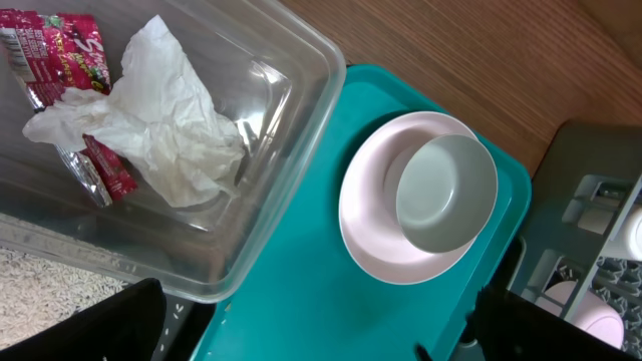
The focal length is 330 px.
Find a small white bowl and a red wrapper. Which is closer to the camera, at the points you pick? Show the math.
Small white bowl: at (446, 192), depth ≈ 37.1 cm
Red wrapper: at (52, 44), depth ≈ 22.0 cm
Compare the depths: 22.0 < 37.1
Closer to the camera: red wrapper
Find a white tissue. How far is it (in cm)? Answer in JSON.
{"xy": [156, 121], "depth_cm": 24.1}
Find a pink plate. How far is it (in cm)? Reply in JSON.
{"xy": [391, 260], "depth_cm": 36.2}
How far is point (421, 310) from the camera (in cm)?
40.1
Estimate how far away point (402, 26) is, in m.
0.326
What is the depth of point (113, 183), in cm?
23.3
